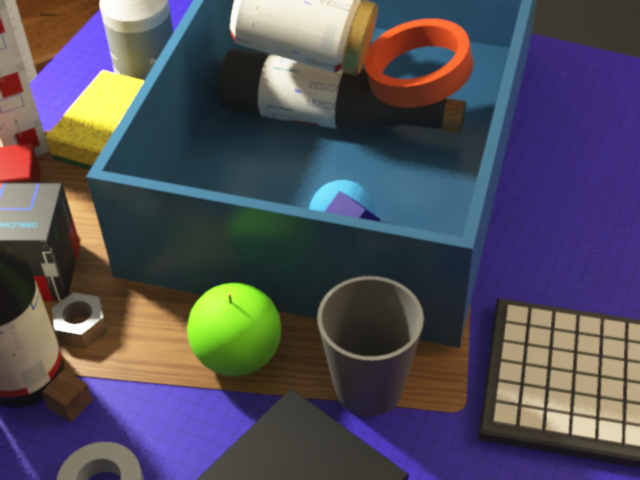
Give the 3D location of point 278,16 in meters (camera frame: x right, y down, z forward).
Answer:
(-0.035, -0.191, 0.880)

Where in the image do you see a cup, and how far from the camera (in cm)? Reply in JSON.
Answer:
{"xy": [370, 331], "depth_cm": 79.2}

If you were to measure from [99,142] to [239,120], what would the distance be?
0.140 m

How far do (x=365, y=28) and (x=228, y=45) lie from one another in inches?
8.23

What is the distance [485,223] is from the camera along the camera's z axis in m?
0.851

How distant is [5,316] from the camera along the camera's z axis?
719 millimetres

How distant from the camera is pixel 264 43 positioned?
35.37 inches

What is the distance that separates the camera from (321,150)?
0.977 meters

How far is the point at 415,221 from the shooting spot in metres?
0.913

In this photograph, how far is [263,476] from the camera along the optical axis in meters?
0.717

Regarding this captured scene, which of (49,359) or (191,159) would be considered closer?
(49,359)

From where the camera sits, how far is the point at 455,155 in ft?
3.176

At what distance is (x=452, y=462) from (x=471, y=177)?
0.970ft

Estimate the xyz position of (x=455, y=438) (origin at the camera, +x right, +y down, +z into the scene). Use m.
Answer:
(0.101, 0.148, 0.769)

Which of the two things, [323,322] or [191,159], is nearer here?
[323,322]

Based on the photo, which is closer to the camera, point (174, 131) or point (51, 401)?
point (51, 401)

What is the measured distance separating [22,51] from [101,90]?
1.695ft

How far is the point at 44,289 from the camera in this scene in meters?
0.853
